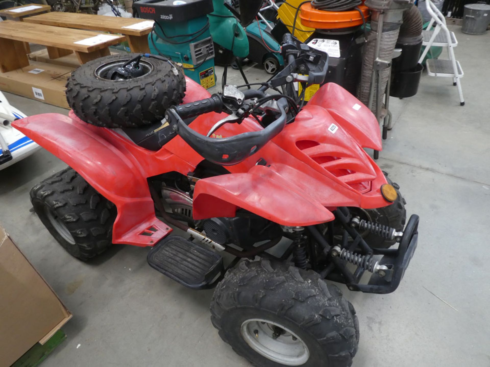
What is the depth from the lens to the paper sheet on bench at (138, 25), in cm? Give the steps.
Edges: (124, 28), (153, 21)
Real size across the view ≈ 35.3 cm
Size in pixels = sqrt((153 - 124)^2 + (28 - 21)^2) = 30 px
Focal length ≈ 350 px
Distance = focal length * real size / size in pixels = 350 * 35.3 / 30 = 411.8 cm
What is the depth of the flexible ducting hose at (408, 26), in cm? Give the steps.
Edges: (414, 5), (407, 43)
Real size across the view ≈ 32.9 cm
Size in pixels = sqrt((414 - 407)^2 + (43 - 5)^2) = 39 px
Distance = focal length * real size / size in pixels = 350 * 32.9 / 39 = 295.3 cm
